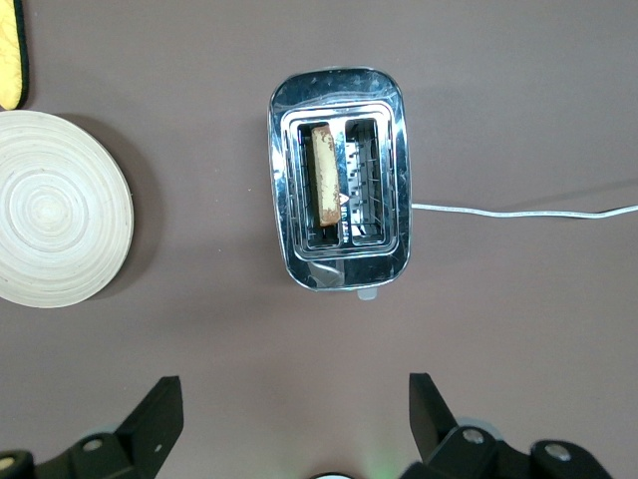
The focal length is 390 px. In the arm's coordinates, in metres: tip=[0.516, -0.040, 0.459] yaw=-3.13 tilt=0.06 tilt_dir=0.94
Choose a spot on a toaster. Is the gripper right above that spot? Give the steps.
Toaster: pixel (339, 179)
Where the gripper would land: (318, 252)
Offset right in the picture ≈ 0.025 m
Offset up in the picture ≈ 0.083 m
Picture right, in the arm's axes = (cos(yaw), sin(yaw)) = (cos(-3.13), sin(-3.13)) = (-1.000, -0.012)
Picture up, in the arm's axes = (-sin(yaw), cos(yaw)) = (0.012, -1.000)
Move = offset right × picture right + offset up × picture up = 0.025 × (-1.000, -0.012) + 0.083 × (0.012, -1.000) = (-0.024, -0.083) m
New position = tip + move = (0.516, -0.040) + (-0.024, -0.083) = (0.492, -0.123) m
Length of the move = √((-0.024)² + (-0.083)²) = 0.086 m
Lined up (within 0.02 m)? 0.086 ≥ 0.02, so no
